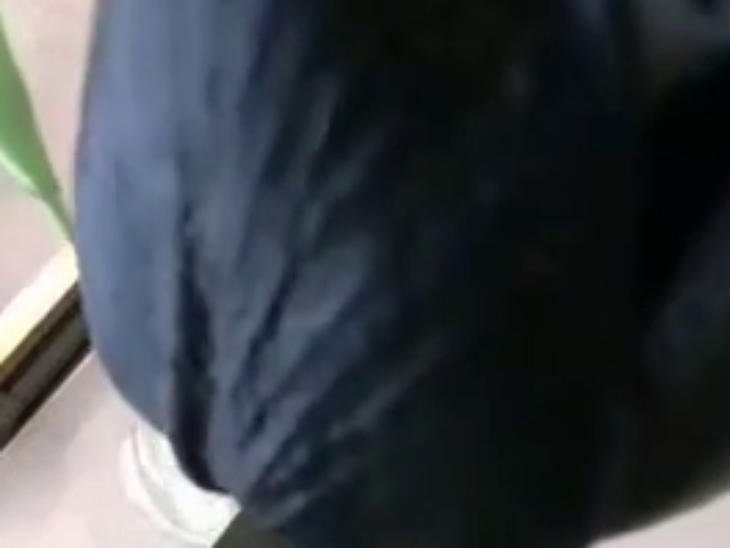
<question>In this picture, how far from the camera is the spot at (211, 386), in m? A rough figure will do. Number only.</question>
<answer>0.06</answer>
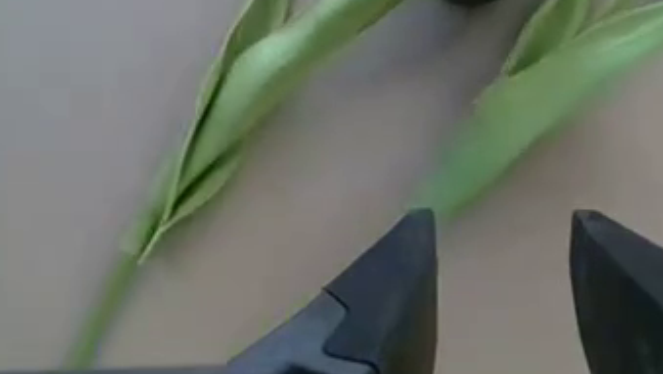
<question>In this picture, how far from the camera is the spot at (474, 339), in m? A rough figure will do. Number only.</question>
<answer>0.17</answer>
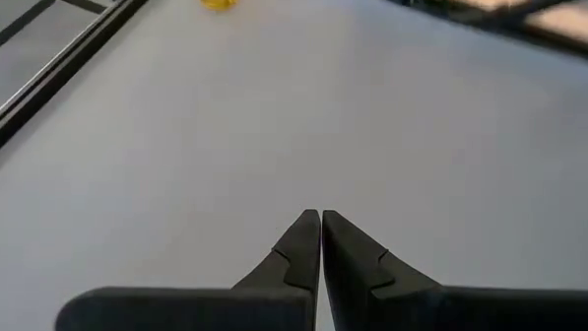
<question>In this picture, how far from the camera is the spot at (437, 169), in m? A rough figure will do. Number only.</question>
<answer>0.41</answer>
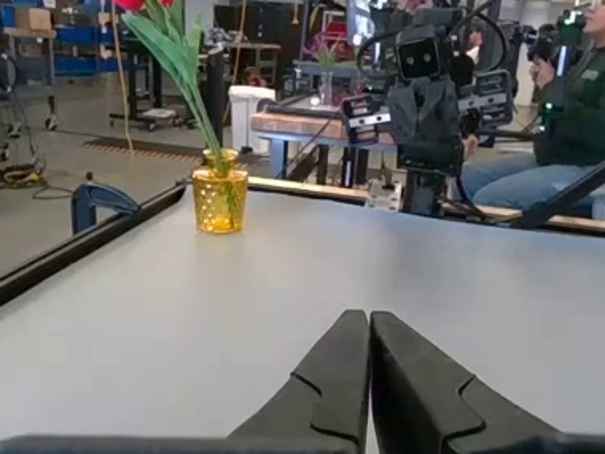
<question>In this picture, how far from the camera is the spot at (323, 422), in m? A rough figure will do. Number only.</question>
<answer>0.06</answer>
